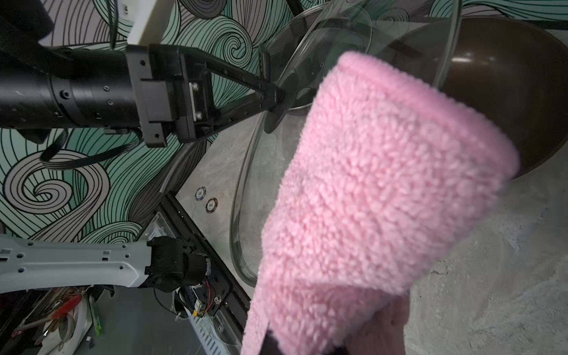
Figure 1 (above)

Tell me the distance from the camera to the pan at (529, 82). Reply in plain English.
Around 32 cm.
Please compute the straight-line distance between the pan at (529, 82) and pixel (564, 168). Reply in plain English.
My estimate is 13 cm.
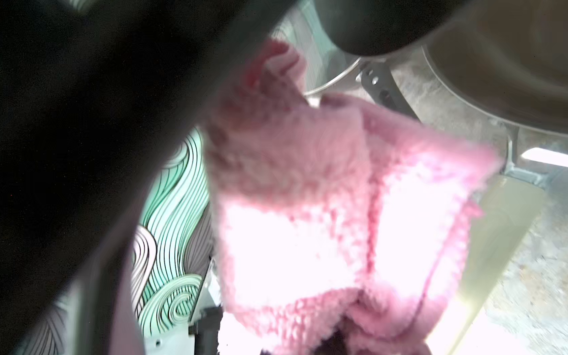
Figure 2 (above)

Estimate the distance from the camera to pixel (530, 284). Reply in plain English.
Roughly 19 cm.
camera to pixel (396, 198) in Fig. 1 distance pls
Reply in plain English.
5 cm.
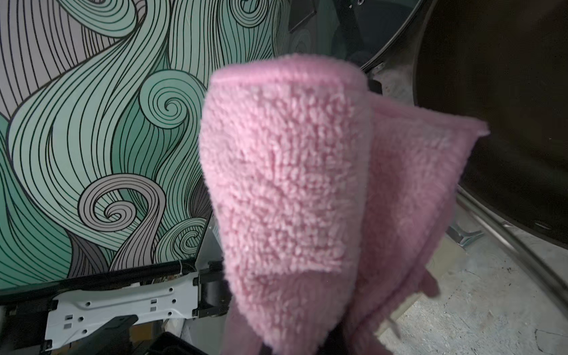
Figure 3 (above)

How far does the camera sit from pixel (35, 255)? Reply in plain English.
It's about 57 cm away.
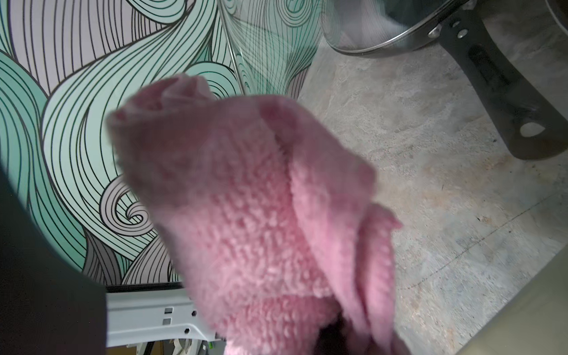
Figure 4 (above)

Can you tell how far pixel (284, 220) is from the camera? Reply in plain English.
6 cm.
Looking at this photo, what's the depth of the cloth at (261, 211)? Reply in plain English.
About 6 cm from the camera.
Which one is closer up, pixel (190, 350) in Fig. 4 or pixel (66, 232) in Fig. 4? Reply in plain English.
Pixel (66, 232) in Fig. 4, by the look of it.
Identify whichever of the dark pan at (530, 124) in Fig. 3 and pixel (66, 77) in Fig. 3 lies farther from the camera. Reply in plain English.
Pixel (66, 77) in Fig. 3, it's more distant.
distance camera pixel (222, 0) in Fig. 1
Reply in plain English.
The depth is 64 cm.
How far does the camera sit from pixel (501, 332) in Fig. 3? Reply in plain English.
23 cm from the camera.
